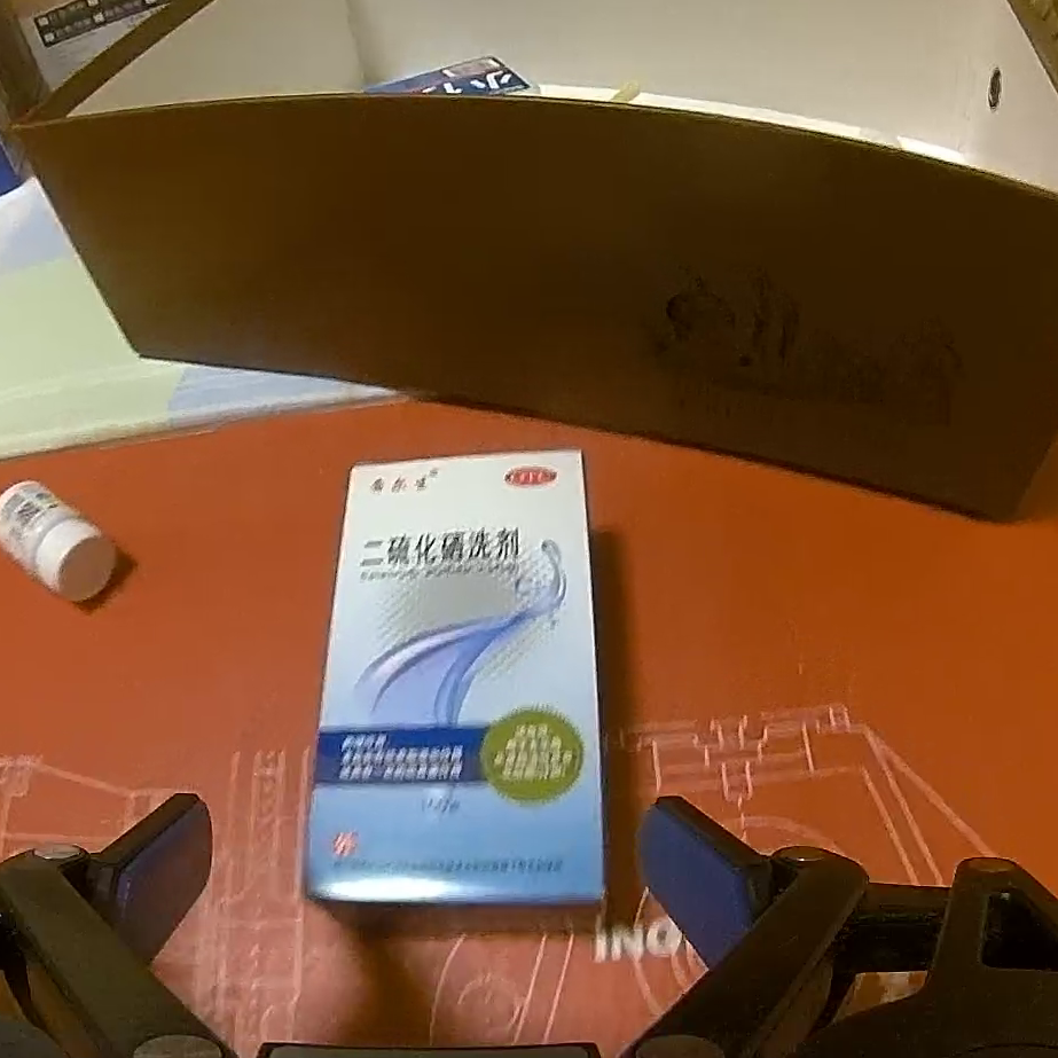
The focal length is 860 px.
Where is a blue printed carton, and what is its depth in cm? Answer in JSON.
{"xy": [459, 745], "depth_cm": 18.7}
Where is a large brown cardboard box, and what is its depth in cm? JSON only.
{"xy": [853, 243], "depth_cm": 17.7}
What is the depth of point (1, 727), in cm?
25.9
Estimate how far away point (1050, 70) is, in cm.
19.0
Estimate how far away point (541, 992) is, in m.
0.192
